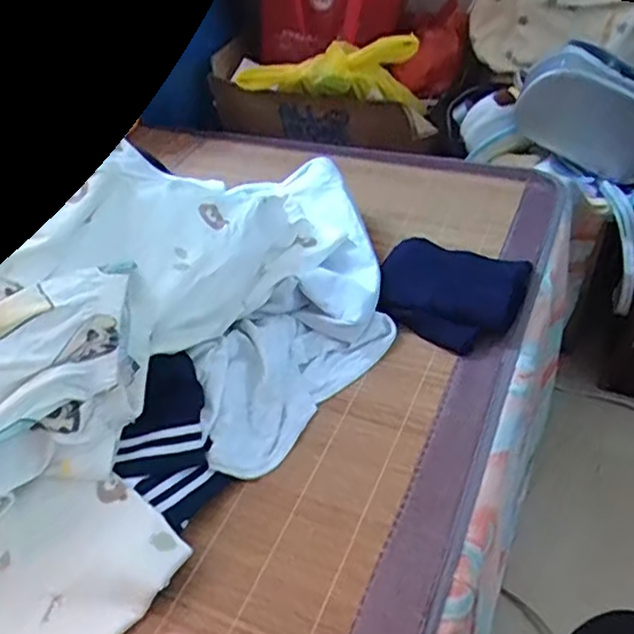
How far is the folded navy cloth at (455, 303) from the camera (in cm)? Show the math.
Edges: (380, 270), (524, 302)
Real span: about 16.0 cm
Apparent span = sqrt((524 - 380)^2 + (302 - 270)^2) = 148 px
Focal length: about 640 px
Distance = focal length * real span / apparent span = 640 * 16.0 / 148 = 69.2 cm
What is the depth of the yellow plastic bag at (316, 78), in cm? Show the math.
Edges: (231, 80), (425, 105)
Real span: about 30.4 cm
Apparent span = sqrt((425 - 231)^2 + (105 - 80)^2) = 196 px
Distance = focal length * real span / apparent span = 640 * 30.4 / 196 = 99.3 cm
